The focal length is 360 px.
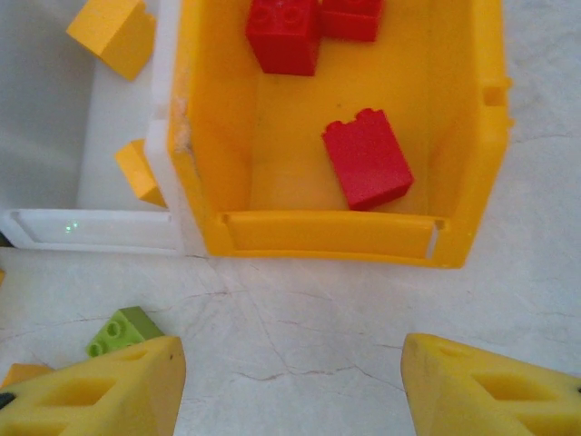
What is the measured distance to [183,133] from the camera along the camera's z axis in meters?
0.137

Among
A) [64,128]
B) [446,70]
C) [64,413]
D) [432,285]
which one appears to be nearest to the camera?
[64,413]

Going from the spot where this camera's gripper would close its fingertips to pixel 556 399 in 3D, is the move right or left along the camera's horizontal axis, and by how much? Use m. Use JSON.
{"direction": "right", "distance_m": 0.044}

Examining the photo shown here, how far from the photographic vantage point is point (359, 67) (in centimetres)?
20.6

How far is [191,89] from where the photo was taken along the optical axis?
139 millimetres

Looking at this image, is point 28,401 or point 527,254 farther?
point 527,254

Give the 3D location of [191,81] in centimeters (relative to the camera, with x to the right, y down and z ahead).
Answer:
(-3.7, -5.4, 14.0)

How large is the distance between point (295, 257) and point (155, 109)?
89mm

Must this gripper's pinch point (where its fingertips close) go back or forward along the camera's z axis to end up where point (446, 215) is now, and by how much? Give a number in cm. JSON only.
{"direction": "forward", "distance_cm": 5.7}

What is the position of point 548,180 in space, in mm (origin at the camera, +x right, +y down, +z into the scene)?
(134, -20, 180)

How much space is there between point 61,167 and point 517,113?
267 mm

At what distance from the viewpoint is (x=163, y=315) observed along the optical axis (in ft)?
0.704

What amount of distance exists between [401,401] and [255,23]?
0.671 ft

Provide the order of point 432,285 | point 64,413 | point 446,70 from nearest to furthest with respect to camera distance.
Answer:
1. point 64,413
2. point 446,70
3. point 432,285

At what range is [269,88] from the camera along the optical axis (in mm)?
214

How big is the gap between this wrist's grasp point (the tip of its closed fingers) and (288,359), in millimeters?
111

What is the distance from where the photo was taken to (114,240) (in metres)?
0.187

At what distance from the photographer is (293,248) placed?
16.7 centimetres

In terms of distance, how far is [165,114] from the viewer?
0.462 ft

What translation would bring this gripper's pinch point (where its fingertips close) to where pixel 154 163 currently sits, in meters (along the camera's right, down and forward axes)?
(-0.055, -0.058, 0.052)

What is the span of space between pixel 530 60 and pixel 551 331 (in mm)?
141

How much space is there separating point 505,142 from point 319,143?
105 mm

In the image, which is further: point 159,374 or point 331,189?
point 331,189

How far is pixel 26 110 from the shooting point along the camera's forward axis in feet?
0.649

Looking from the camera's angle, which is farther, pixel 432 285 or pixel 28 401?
pixel 432 285

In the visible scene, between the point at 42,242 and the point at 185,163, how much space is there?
0.385 ft

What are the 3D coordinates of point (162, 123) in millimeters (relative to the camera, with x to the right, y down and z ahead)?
(-49, -38, 141)
